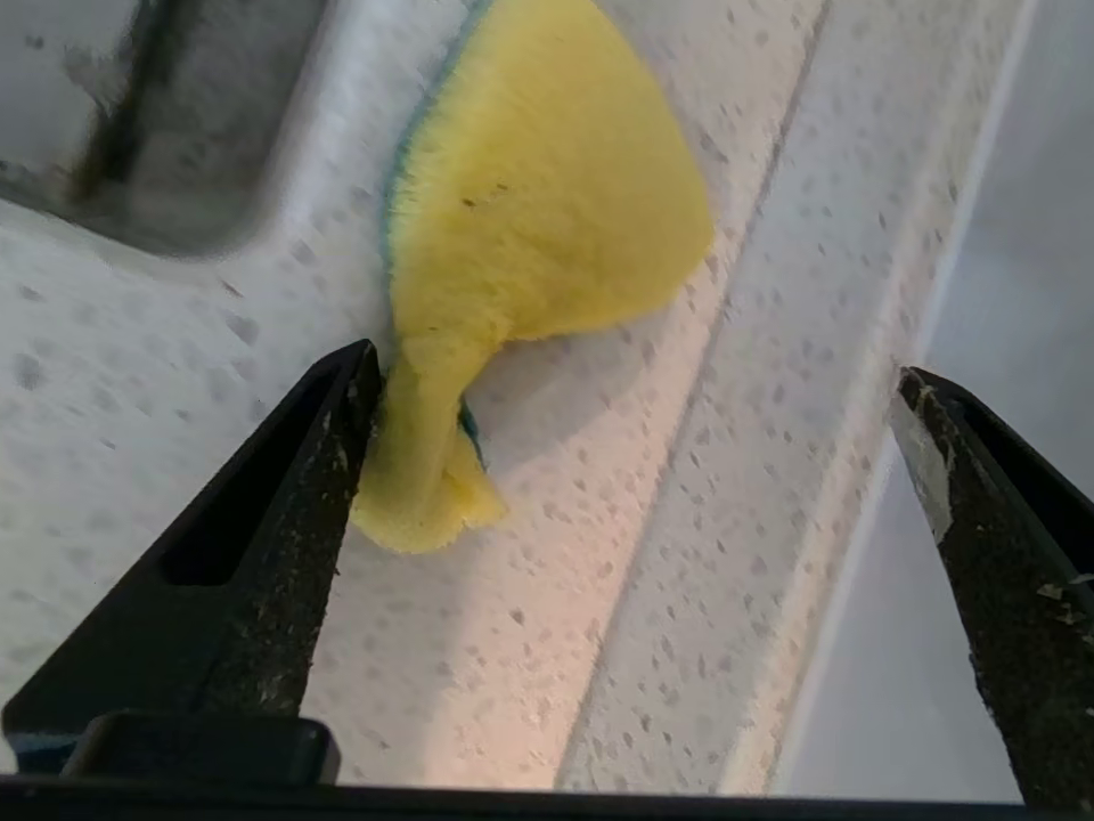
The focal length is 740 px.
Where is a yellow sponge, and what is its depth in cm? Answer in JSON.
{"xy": [547, 229], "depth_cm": 12.9}
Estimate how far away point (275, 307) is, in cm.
12.1
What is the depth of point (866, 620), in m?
0.146
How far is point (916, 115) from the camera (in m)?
0.157
